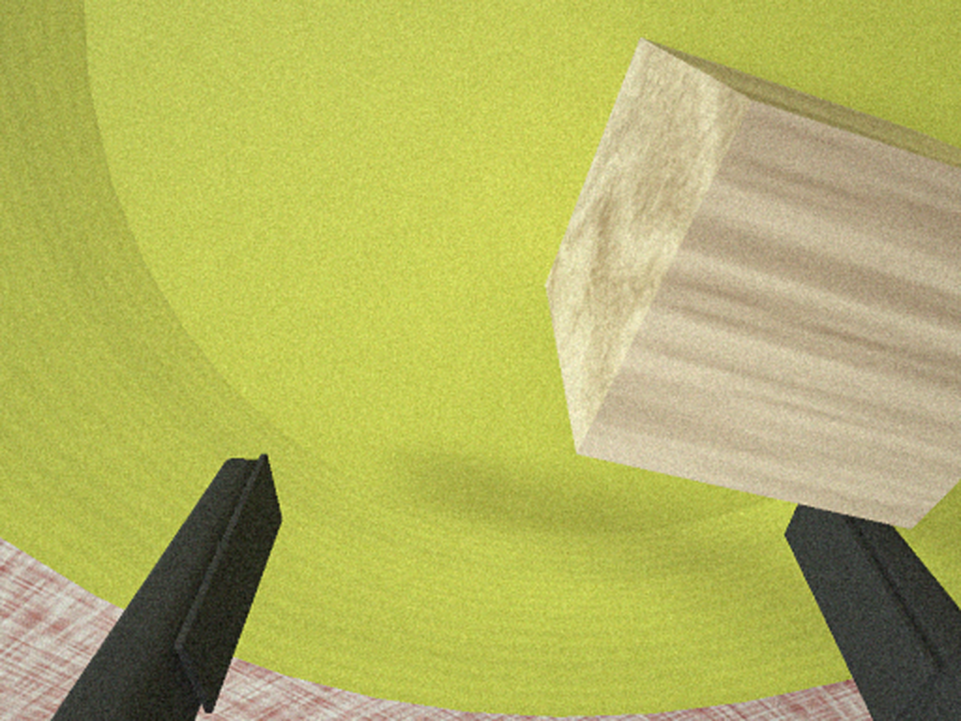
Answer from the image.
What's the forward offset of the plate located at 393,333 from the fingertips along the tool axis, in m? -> Approximately 0.012 meters.
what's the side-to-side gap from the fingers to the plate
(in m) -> Roughly 0.025 meters to the left for the plate.
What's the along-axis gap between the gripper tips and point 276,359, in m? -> 0.011 meters forward.
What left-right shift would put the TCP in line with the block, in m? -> That's 0.016 meters to the right.
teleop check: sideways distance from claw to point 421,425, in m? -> Estimate: 0.021 meters to the left.
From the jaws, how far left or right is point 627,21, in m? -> From here, 0.009 meters to the right.
